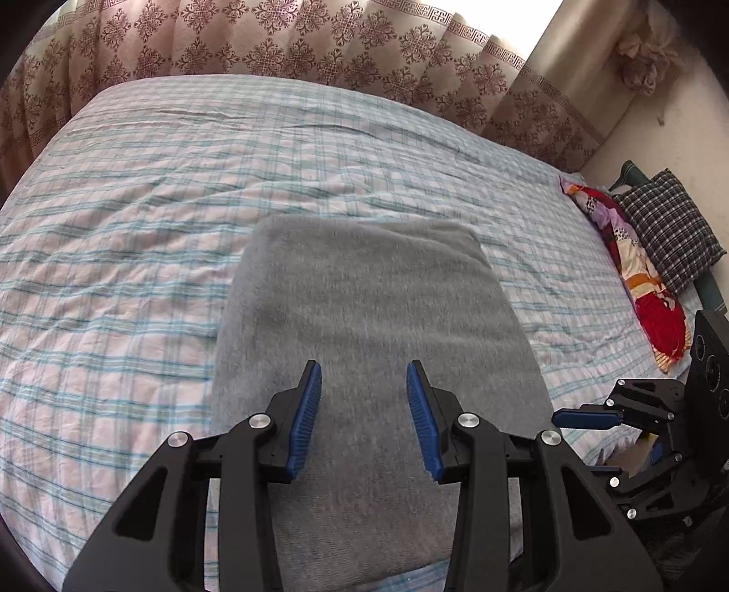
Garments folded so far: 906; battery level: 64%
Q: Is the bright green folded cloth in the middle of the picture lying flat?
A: The folded cloth in the middle is grey, not bright green, and it is lying flat.
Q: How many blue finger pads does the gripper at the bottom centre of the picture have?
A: The gripper at the bottom centre has two blue finger pads.
Q: i need the depth for the spot at (290,359)
Report lengths in m. Leave out the unit.
A: 0.149
Q: Of the spot at (325,129) and the spot at (185,342), which lies nearer to the camera?
A: spot at (185,342)
Q: how much farther is the spot at (231,207) compared to the point at (365,319)
Report lengths in m. Leave out the unit.
A: 0.068
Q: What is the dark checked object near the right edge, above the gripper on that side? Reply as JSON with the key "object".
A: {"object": "cushion"}
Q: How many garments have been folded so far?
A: So far, 906 garments have been folded.
Q: I'd like the distance from the camera to the plaid bed at (137,228). Report lengths in m. Leave out the unit.
A: 0.197
